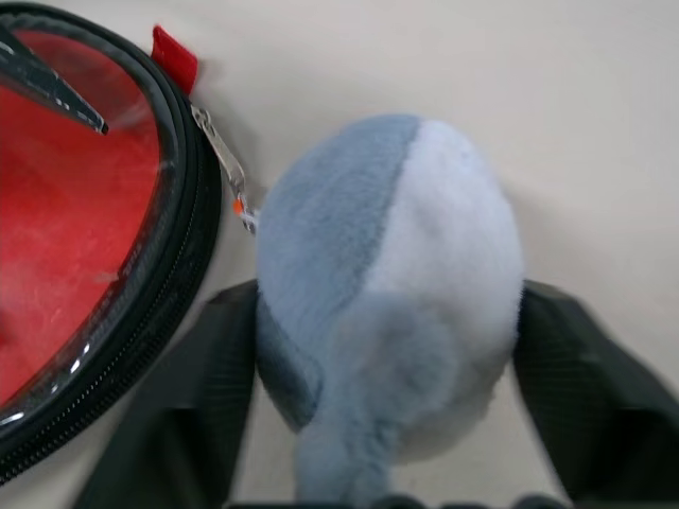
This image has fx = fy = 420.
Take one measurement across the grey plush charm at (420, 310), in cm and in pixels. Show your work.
Physical span ≈ 5.1 cm
Edge pixels: (257, 309), (518, 312)
Span in the image = √((518 − 257)² + (312 − 309)²) = 261 px
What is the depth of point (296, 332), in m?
0.08
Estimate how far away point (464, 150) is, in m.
0.09
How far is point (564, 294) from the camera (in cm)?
8.3
